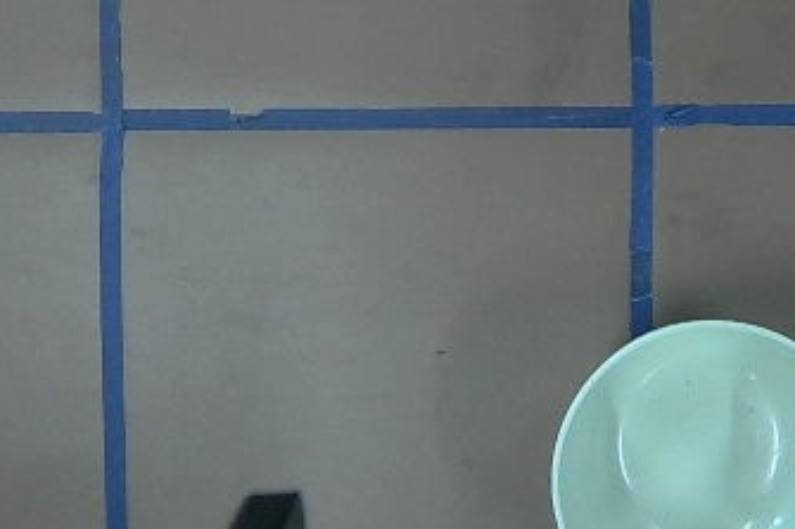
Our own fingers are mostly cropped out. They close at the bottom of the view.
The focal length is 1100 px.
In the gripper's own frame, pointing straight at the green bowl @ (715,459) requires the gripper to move down.
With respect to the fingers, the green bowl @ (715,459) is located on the right.
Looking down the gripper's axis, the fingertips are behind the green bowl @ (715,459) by 13 in.
